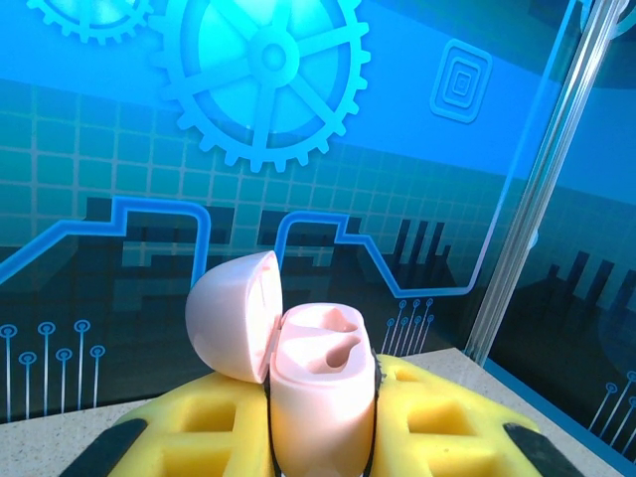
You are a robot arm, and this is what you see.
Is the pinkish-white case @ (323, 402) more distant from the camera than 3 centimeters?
yes
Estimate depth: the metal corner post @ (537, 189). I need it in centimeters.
79.2 centimeters
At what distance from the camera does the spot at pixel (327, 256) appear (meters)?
0.631 meters
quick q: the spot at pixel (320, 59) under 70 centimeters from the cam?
yes
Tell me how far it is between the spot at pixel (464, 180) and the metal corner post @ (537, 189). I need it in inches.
7.6 inches
